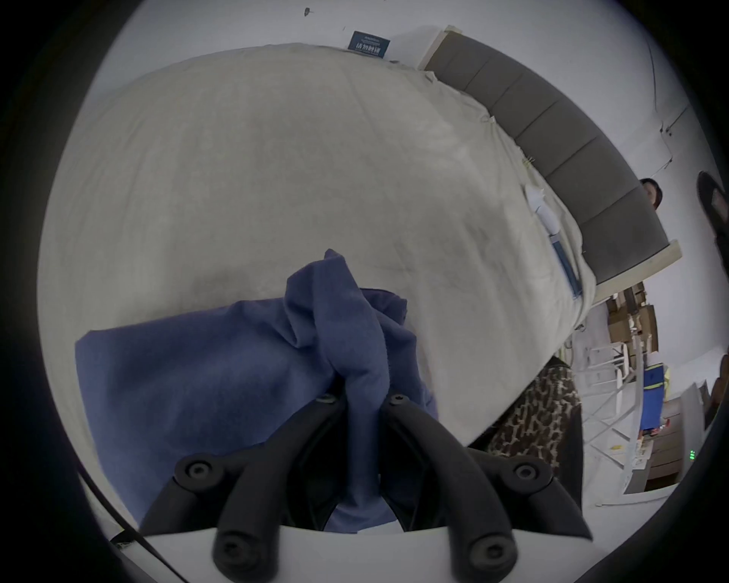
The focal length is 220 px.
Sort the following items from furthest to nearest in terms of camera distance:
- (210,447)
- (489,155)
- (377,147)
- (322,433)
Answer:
1. (489,155)
2. (377,147)
3. (210,447)
4. (322,433)

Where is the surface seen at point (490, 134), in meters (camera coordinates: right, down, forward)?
(0.340, -0.426, 0.414)

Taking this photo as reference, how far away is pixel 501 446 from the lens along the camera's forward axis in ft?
0.728

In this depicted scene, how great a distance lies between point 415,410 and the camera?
80mm

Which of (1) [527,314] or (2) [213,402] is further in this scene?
(1) [527,314]

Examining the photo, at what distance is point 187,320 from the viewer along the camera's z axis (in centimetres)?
11.3

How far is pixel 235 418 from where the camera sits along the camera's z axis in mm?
105

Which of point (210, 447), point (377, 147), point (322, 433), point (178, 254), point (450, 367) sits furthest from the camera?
point (377, 147)

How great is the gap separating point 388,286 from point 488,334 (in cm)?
12.6

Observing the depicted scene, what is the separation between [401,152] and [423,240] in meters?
0.141

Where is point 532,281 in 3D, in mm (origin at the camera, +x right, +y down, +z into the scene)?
(254, -16, 264)

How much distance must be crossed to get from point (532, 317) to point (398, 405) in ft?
0.897

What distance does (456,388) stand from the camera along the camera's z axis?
7.05 inches

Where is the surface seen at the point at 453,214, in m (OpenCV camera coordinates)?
(0.108, -0.095, 0.238)

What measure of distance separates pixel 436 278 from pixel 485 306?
0.071 metres

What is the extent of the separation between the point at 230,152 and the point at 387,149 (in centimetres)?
18.8

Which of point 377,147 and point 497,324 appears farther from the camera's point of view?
point 377,147

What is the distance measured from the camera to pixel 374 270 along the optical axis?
0.578 ft

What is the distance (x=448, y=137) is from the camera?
31.3 cm

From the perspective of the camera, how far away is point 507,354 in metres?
0.211

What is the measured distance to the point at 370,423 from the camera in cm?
8.3

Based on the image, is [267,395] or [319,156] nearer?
[267,395]

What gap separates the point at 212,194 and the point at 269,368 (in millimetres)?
152
